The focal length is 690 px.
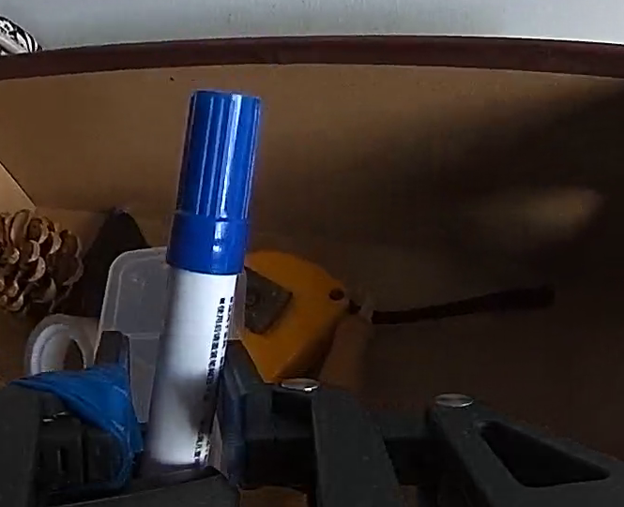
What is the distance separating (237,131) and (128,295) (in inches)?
5.95

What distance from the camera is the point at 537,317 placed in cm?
26.2

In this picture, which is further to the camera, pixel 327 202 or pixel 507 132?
pixel 327 202

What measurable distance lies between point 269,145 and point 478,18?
9.6 cm

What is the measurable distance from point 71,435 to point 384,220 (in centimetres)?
20.1

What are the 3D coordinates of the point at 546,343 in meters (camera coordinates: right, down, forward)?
(0.090, 0.035, 0.255)

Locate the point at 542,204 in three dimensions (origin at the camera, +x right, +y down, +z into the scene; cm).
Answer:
(8.5, -1.6, 24.8)

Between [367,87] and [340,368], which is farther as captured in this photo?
[340,368]

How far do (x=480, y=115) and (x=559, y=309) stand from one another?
0.290 feet

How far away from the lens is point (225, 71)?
237 millimetres

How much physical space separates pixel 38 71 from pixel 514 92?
0.611ft

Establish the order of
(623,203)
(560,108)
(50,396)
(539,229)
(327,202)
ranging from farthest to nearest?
1. (327,202)
2. (539,229)
3. (623,203)
4. (560,108)
5. (50,396)

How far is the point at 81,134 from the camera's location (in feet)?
0.96

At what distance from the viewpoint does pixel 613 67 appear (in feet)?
0.61

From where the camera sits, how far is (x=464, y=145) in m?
0.23

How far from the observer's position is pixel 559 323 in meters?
0.26

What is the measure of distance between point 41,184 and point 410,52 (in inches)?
8.48

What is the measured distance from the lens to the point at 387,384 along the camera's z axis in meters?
0.26

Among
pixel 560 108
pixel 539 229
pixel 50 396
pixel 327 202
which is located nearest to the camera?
pixel 50 396

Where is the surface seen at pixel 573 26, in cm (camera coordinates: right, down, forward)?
(10.3, -8.3, 24.5)

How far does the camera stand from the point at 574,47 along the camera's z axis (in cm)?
18.8

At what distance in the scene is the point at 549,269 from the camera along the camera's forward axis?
0.880ft

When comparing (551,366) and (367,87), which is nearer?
(367,87)
